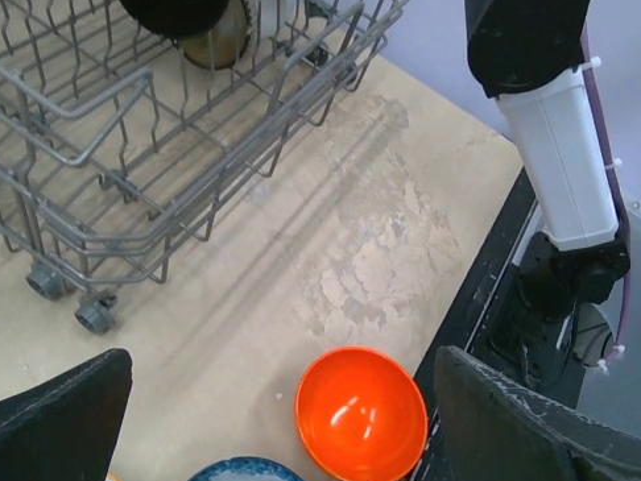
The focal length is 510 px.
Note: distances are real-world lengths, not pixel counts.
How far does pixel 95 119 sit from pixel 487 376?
0.55 metres

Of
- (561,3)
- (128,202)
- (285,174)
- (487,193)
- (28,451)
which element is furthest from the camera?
(487,193)

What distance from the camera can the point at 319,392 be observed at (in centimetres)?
43.3

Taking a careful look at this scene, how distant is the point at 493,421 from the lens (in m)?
0.10

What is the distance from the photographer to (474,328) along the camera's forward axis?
1.833ft

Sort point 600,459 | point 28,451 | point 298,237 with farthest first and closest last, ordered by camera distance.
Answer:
point 298,237 → point 28,451 → point 600,459

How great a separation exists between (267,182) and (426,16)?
1.241ft

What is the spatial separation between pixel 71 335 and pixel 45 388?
35.9 cm

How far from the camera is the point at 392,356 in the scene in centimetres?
50.9

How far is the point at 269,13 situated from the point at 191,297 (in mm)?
344

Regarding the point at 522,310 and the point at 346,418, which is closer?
the point at 346,418

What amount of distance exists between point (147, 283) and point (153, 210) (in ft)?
0.27

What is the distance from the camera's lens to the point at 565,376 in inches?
21.39

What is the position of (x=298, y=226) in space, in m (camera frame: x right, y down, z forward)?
(-0.024, -0.015, 0.564)

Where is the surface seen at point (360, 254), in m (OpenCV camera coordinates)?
(0.044, 0.017, 0.567)

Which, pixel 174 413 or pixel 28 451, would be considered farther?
pixel 174 413

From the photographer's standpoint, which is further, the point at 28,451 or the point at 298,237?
the point at 298,237

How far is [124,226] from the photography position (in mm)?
497

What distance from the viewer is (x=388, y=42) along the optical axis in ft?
2.68

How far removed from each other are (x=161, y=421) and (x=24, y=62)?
1.387ft

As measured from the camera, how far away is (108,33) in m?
0.62

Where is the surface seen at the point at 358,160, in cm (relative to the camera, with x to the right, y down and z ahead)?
(4.6, -9.9, 65.0)

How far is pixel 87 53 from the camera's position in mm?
594
